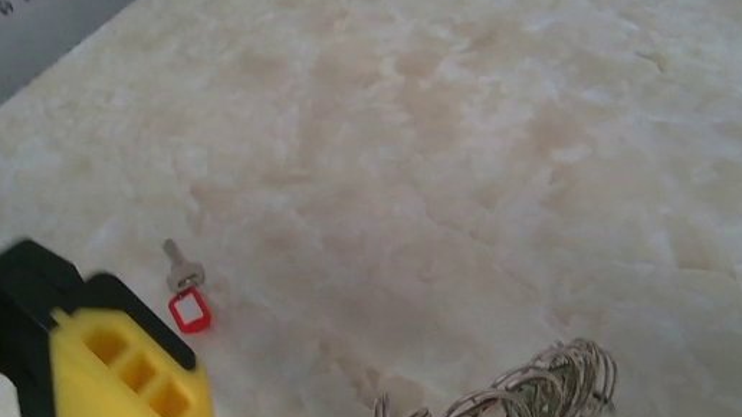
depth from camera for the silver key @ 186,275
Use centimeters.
Looks like 40.1 cm.
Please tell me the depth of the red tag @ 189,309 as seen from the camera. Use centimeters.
It's roughly 37.9 cm from the lens.
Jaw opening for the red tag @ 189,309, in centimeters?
About 2.3 cm.
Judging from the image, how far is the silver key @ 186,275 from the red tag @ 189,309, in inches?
Somewhere around 1.3 in.
